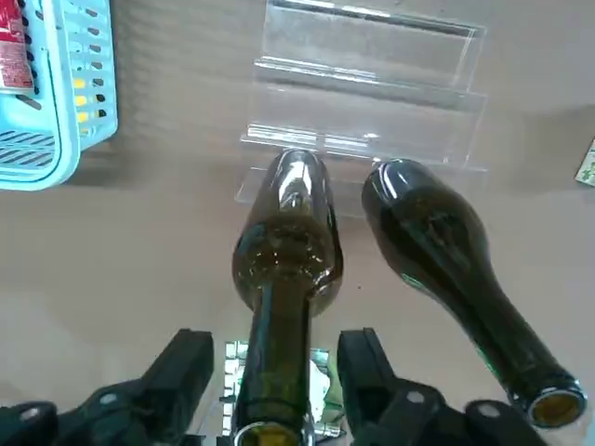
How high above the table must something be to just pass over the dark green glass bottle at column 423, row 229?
approximately 443mm

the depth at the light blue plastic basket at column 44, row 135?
approximately 519mm

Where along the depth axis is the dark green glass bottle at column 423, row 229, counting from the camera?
approximately 275mm

